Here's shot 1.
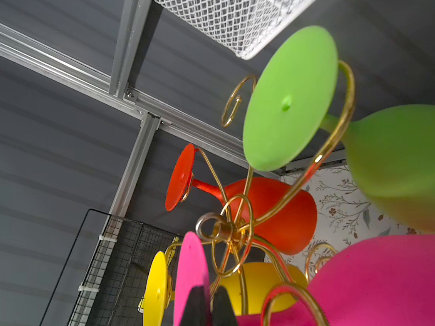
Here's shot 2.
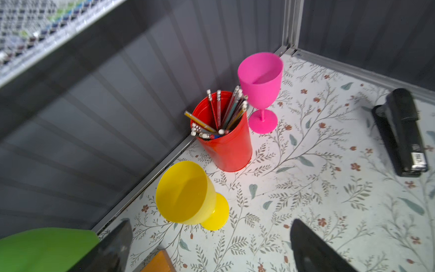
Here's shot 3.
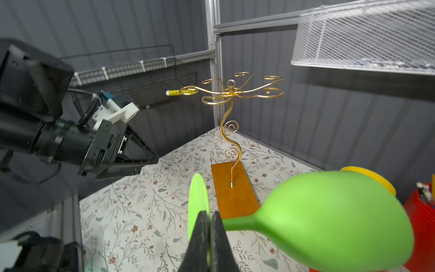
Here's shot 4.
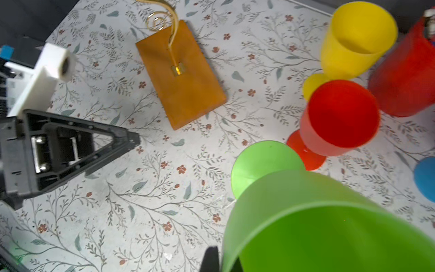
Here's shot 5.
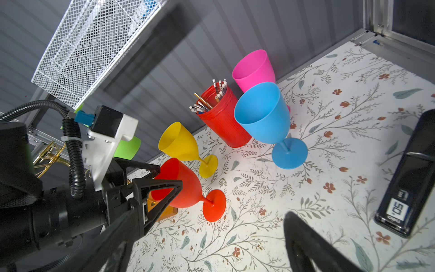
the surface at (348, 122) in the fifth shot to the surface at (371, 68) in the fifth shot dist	137 millimetres
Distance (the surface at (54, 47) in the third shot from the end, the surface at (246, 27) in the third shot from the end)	616 millimetres
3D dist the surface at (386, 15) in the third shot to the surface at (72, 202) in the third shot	985 millimetres
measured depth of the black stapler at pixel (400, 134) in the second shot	322 millimetres
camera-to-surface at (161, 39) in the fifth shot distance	440 millimetres
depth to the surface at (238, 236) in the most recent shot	319 millimetres
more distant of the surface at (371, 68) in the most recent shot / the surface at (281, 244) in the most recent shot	the surface at (371, 68) in the most recent shot
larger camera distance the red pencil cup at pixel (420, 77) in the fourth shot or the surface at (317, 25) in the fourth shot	the surface at (317, 25) in the fourth shot
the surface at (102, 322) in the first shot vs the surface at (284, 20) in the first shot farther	the surface at (102, 322) in the first shot
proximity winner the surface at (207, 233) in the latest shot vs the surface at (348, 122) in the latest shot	the surface at (348, 122) in the latest shot
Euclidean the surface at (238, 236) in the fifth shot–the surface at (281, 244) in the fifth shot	85 millimetres
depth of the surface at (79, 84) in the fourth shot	517 millimetres
